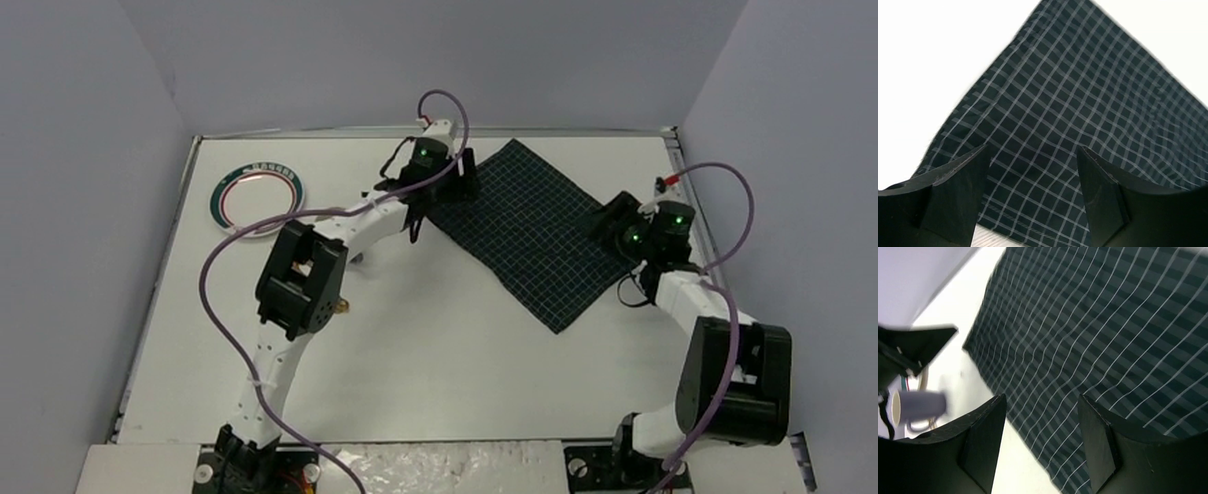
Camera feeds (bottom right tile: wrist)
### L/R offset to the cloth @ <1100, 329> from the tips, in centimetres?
Right 6.6 centimetres.

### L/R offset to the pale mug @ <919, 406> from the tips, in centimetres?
Left 28.2 centimetres.

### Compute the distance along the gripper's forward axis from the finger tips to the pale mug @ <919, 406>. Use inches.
Around 6.1 inches.

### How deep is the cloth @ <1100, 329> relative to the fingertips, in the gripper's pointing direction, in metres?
Around 0.105 metres.

